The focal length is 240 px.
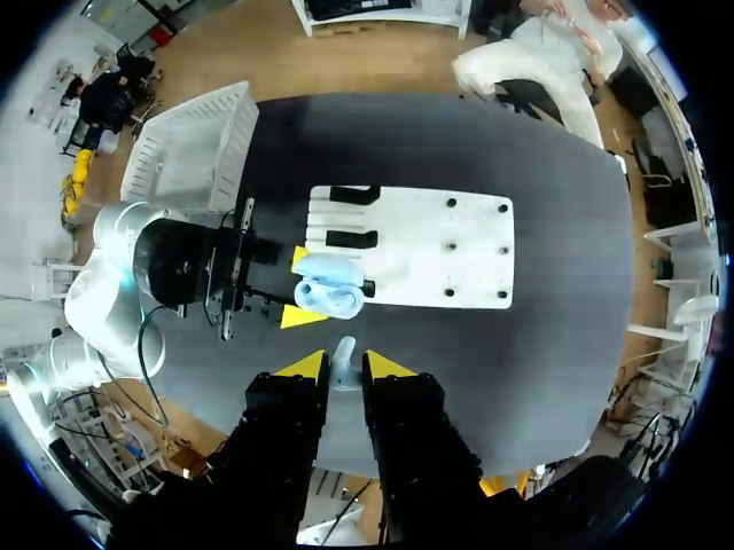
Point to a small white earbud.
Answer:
[342,347]

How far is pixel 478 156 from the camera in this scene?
30.6cm

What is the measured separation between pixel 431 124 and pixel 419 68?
1256 mm

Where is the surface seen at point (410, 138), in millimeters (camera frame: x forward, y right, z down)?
(325, 85, -196)

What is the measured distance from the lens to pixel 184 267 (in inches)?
6.09

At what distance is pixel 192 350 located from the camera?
37.7 centimetres

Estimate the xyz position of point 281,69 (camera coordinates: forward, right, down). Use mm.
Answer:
(1195, -494, -1359)

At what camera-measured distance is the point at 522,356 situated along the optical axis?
0.935 ft

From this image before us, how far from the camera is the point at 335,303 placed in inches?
6.56

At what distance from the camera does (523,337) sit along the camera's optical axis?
0.940 feet

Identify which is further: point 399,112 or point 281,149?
point 281,149

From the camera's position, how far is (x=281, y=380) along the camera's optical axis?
72mm

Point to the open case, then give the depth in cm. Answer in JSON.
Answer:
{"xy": [329, 288], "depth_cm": 17.1}

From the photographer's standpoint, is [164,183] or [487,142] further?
[164,183]

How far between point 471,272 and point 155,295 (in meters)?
0.346

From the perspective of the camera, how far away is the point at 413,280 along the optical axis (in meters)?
0.312

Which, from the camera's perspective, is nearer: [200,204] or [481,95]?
[200,204]

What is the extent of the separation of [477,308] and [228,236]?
0.310 meters

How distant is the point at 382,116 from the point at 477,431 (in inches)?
21.01
